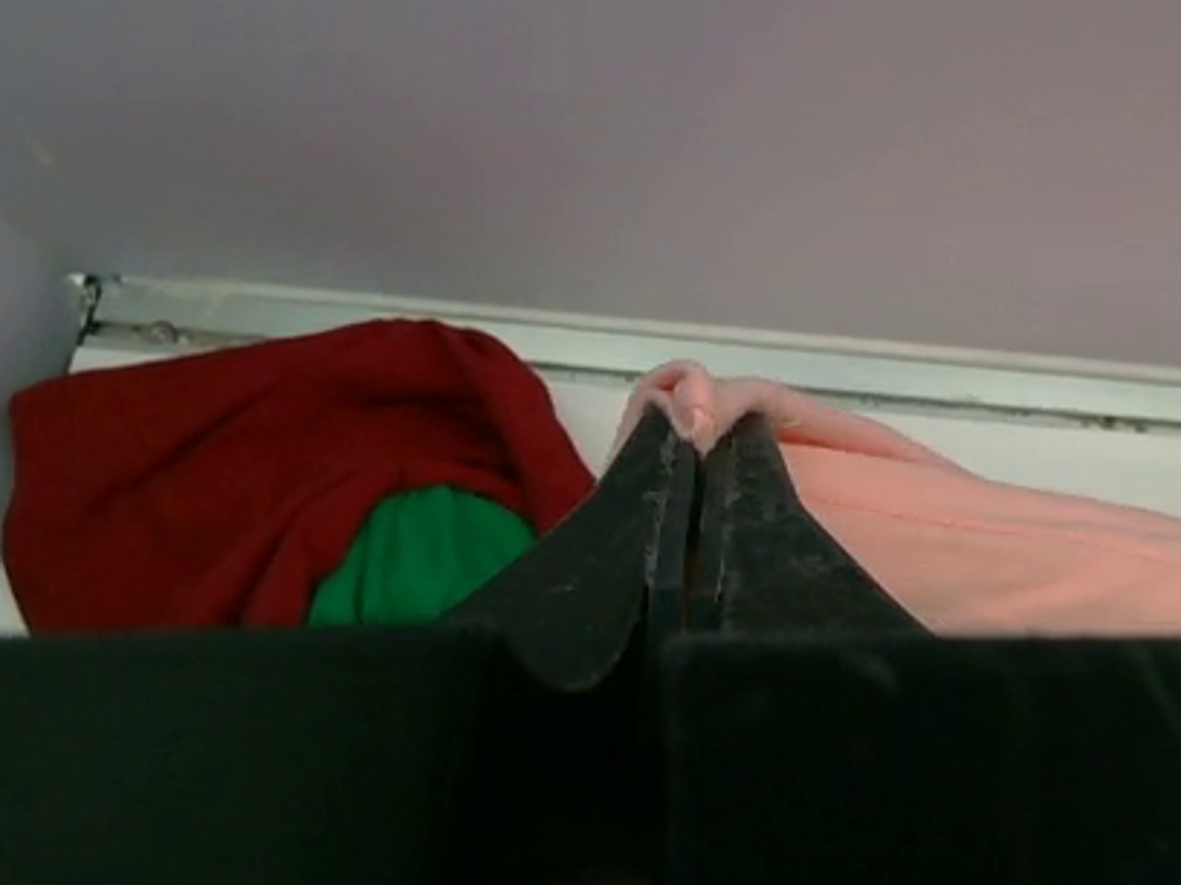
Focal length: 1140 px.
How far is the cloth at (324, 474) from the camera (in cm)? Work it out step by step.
Real span ≈ 25.5 cm
Edges: (5, 532), (563, 432)
Span in the image = √((563 − 5)² + (532 − 432)²) = 567 px
Depth = focal length × real span / span in the image = 1140 × 25.5 / 567 = 51.3 cm
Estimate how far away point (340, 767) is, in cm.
3.2
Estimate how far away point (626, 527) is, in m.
0.097
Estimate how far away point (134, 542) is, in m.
0.504
